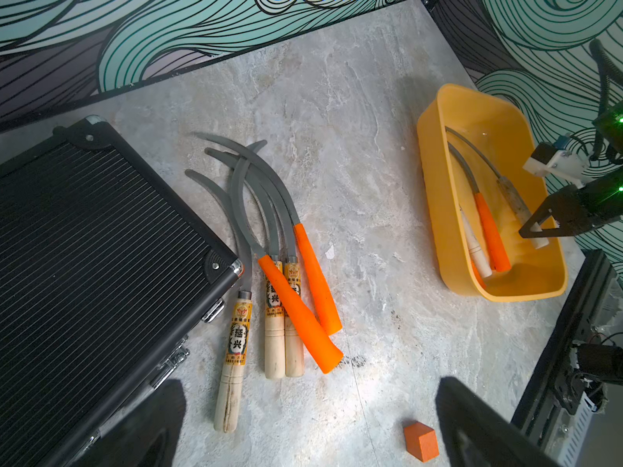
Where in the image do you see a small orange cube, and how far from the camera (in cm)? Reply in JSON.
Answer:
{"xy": [420, 441], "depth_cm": 33.6}

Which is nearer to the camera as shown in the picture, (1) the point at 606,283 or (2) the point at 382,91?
(2) the point at 382,91

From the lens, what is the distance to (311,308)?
352mm

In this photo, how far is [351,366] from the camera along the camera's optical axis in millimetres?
354

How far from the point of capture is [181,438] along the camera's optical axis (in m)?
0.269

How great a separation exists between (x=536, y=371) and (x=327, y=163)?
53.0 centimetres

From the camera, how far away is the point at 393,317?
39.5 centimetres

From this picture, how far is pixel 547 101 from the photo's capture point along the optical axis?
59.7 centimetres

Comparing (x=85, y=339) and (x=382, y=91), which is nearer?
(x=85, y=339)

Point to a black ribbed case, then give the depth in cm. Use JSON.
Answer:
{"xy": [62, 263], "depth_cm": 21.8}

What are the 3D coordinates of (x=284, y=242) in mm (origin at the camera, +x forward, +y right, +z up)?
(356, -36, -12)

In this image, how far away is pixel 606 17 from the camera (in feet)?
1.613

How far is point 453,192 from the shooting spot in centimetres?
40.1

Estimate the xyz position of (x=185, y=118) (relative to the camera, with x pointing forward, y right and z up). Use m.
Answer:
(0.350, -0.167, 0.142)

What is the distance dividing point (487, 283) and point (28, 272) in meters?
0.611

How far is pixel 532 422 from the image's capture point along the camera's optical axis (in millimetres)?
449

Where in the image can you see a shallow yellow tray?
[507, 289]

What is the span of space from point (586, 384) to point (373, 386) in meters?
0.463

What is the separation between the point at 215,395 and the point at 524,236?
1.787 ft
